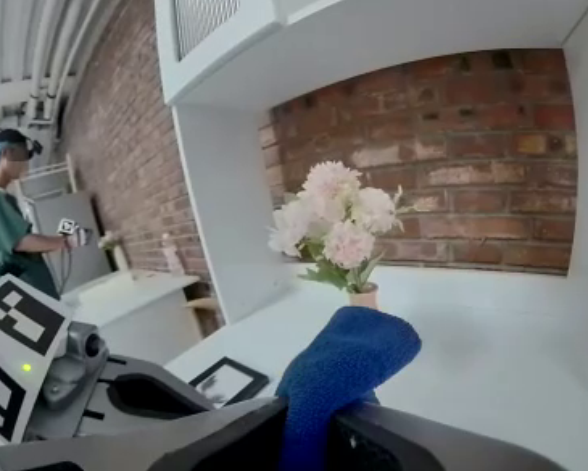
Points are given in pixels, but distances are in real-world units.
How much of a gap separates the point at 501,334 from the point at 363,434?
1.469 ft

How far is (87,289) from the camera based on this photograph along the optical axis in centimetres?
142.0

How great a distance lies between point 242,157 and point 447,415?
64.3 cm

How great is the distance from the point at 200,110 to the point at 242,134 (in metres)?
0.12

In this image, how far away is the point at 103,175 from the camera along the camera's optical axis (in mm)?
1658

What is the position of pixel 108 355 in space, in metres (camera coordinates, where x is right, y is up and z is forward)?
(-0.157, -0.094, 0.160)

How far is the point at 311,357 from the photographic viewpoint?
9.7cm

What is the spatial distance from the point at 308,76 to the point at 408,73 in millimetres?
219

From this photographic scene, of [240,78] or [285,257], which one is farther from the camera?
[285,257]

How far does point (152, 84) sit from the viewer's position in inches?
39.73

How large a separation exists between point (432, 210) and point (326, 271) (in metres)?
0.38

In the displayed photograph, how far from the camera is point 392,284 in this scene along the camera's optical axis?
1.734 feet

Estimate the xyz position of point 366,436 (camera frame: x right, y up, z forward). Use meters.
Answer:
(0.022, -0.060, 0.056)

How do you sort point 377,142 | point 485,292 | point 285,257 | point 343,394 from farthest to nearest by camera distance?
point 285,257
point 377,142
point 485,292
point 343,394

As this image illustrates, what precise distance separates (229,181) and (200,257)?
0.64 metres

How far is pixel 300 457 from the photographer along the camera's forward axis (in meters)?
0.07

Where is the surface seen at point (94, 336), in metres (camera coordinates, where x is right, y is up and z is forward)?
(-0.147, -0.067, 0.139)

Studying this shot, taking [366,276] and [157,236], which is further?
[157,236]

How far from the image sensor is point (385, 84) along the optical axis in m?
0.51

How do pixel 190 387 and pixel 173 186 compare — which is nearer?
pixel 190 387

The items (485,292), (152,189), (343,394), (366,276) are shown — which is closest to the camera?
(343,394)

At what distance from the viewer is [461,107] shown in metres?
0.43

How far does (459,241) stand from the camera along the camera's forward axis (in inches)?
19.29
